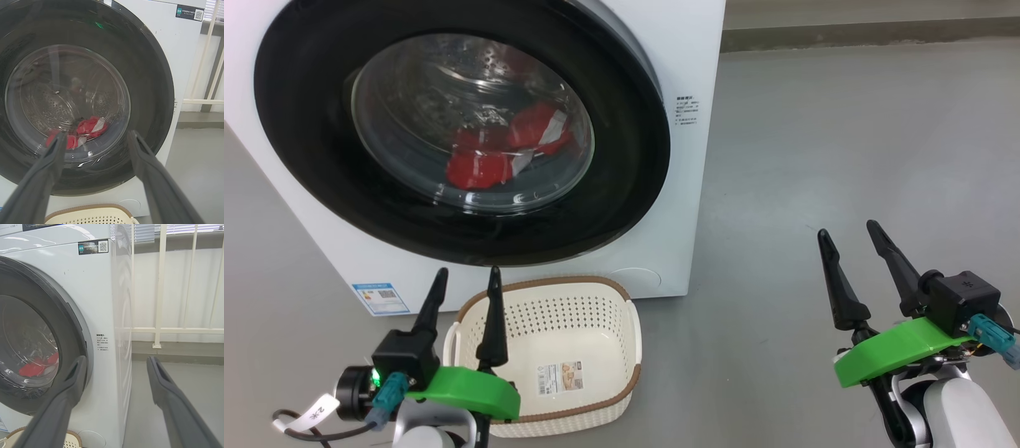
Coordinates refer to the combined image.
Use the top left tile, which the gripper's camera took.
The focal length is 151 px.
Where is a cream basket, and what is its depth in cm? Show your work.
Location: (93, 215)
Opposite edges: (51, 213), (130, 213)
Span in pixels = 130 − 51 = 79 px
Real span ≈ 23.4 cm
Depth = focal length × real span ÷ span in pixels = 151 × 23.4 ÷ 79 = 44.7 cm
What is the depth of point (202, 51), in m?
1.225
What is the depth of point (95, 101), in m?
0.438
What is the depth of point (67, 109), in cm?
44.9
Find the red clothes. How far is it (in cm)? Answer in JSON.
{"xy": [90, 125], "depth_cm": 47.6}
